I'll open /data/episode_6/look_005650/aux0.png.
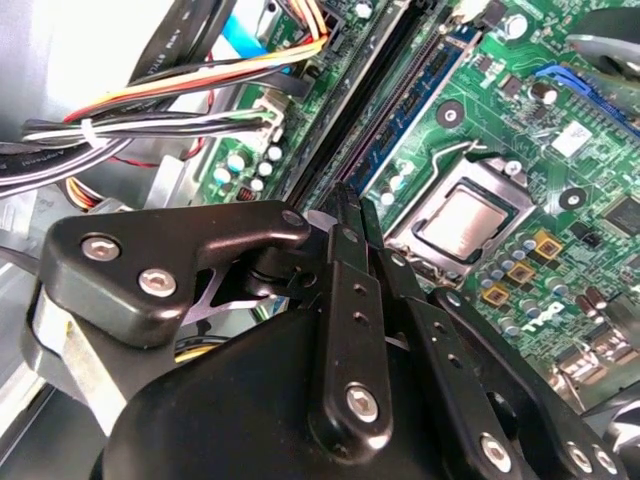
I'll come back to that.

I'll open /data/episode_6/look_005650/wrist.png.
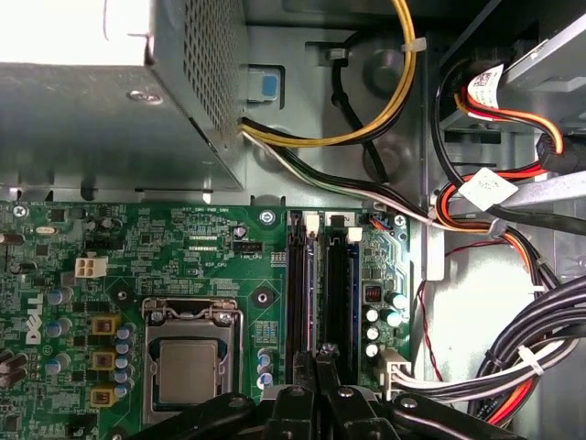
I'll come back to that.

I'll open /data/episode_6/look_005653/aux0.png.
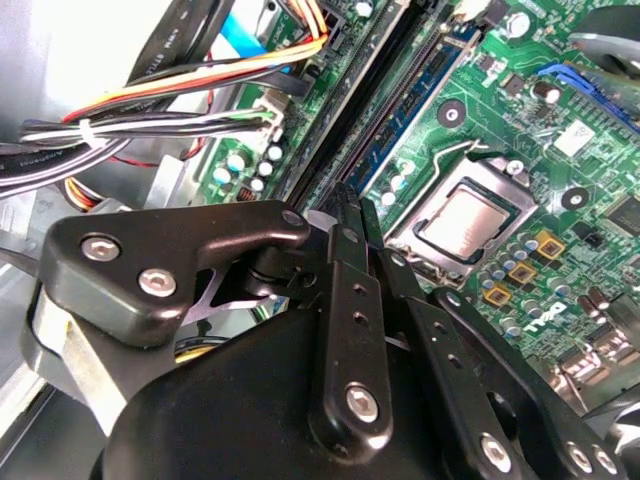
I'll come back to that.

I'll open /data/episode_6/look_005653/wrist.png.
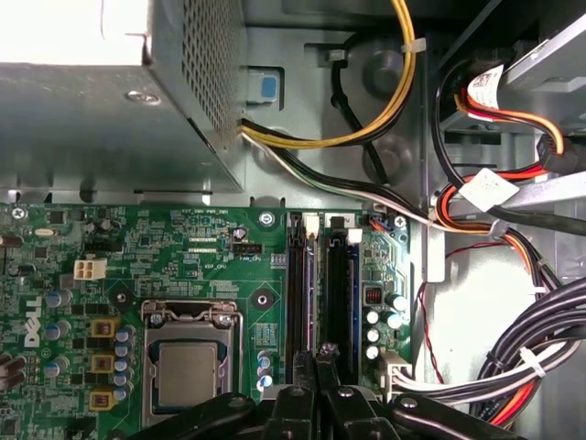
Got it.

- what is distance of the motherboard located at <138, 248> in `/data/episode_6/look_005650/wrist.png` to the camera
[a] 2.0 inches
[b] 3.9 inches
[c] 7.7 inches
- [c] 7.7 inches
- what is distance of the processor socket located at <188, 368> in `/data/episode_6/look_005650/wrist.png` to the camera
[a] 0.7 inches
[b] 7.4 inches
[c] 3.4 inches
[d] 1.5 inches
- [b] 7.4 inches
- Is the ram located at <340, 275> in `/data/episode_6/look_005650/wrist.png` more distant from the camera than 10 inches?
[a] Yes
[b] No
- [b] No
